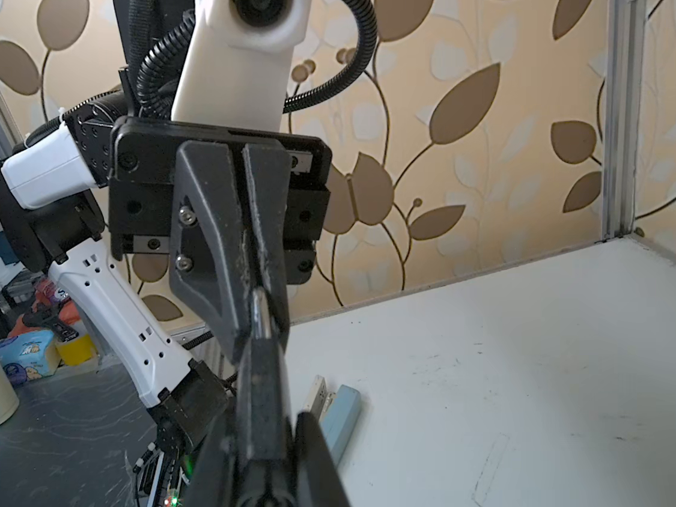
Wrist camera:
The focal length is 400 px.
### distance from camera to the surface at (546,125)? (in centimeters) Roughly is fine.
78cm

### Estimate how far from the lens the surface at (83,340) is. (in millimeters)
767mm

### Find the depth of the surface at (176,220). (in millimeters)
160mm

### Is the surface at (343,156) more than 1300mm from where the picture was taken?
no

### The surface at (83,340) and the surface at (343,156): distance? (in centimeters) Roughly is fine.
62cm

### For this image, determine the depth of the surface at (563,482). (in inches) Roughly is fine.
20in

